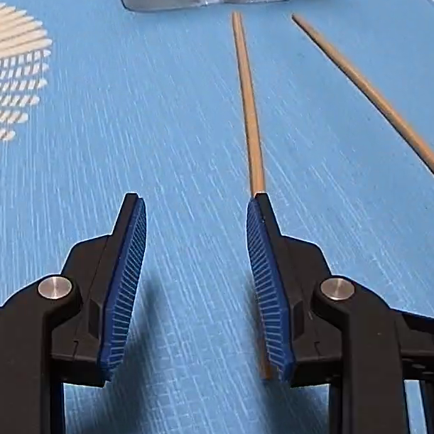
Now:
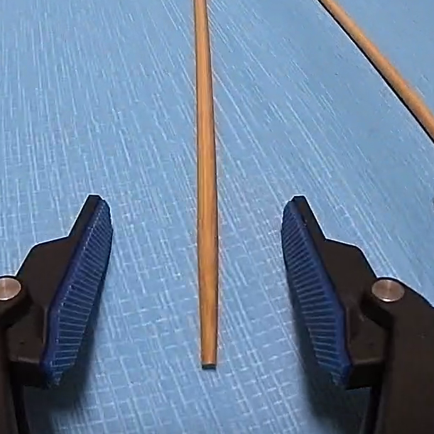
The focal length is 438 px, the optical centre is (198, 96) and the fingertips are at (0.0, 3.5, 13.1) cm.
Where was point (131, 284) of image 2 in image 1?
[199, 313]
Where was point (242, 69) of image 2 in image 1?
[283, 135]
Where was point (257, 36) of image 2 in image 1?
[294, 105]
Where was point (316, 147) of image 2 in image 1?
[348, 202]
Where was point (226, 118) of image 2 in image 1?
[272, 179]
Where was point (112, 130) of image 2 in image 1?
[175, 191]
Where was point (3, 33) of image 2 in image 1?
[69, 105]
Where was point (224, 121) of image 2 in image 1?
[271, 181]
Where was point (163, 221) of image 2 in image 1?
[224, 263]
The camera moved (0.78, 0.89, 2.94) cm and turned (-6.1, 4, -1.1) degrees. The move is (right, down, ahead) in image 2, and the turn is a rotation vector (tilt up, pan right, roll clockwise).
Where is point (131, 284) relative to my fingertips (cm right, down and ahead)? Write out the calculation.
Match in image 1: (199, 313)
Lens distortion: too large to triangulate
Depth: about 11.1 cm
Right of the camera: about -1.8 cm
Down from the camera: about 5.2 cm
From the fingertips = (right, down, depth) - fingertips = (-1.8, 5.2, 11.1) - (0.0, 3.5, 13.1) = (-1.8, 1.7, -2.0) cm
Between the fingers? maybe
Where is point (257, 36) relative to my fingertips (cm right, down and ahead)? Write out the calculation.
Match in image 1: (294, 105)
Lens distortion: small
Without the rotation = (294, 105) rotated by (6.1, -4, 1.1) degrees = (263, 60)
Disparity in y = 60 - 36 = 24 px
Pixels from centre = 60 - 96 = -36 px
Depth = (focal length * move down - pixels from centre * move ahead) / disparity = (438 * 0.89 - (-36) * 2.94) / 24 = (389.82 - (-105.84)) / 24 = 495.66 / 24 = 20.7 cm
Right of the camera = (x - centre x) * depth / focal length = (257 - 198) * 20.7 / 438 = 2.8 cm
Down from the camera = (y - centre y) * depth / focal length = (36 - 96) * 20.7 / 438 = -2.8 cm
From the fingertips = (right, down, depth) - fingertips = (2.8, -2.8, 20.7) - (0.0, 3.5, 13.1) = (2.8, -6.3, 7.6) cm
Between the fingers? no
